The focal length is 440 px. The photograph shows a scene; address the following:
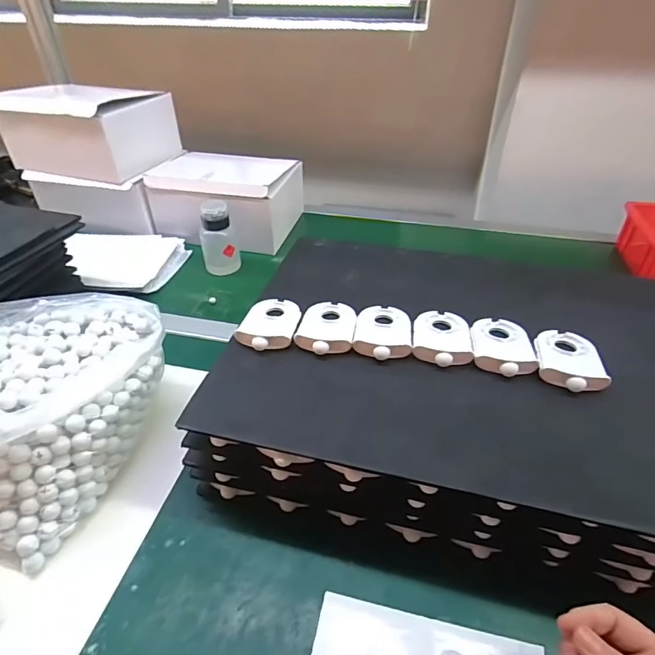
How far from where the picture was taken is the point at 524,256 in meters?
0.802

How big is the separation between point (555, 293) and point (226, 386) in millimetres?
401

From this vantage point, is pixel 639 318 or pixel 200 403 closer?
pixel 200 403

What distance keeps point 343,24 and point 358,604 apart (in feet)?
5.398

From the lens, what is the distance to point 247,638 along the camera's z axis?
1.152 ft

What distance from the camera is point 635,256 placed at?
2.438 feet

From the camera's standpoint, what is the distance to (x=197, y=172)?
0.782 m

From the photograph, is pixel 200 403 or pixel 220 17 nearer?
pixel 200 403

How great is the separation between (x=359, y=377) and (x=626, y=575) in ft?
0.872

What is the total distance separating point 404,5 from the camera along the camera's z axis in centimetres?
134.9

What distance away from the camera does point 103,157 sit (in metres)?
0.757

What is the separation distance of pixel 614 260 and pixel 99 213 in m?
0.994

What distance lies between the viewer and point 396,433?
14.74 inches

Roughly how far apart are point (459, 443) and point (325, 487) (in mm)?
137

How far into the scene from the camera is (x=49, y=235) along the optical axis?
58.6 centimetres

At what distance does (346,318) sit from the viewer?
48.4cm

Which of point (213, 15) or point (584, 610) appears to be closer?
point (584, 610)

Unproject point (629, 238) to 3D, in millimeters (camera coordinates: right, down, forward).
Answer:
(526, -155, 766)

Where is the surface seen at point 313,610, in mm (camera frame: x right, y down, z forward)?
(-11, 234, 365)

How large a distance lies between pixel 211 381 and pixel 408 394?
18.7 cm

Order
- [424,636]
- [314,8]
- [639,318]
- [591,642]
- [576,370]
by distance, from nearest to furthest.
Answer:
[591,642]
[424,636]
[576,370]
[639,318]
[314,8]

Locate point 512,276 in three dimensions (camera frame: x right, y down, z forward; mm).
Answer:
(237, -65, 566)

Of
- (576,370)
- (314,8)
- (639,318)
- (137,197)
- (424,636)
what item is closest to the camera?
(424,636)
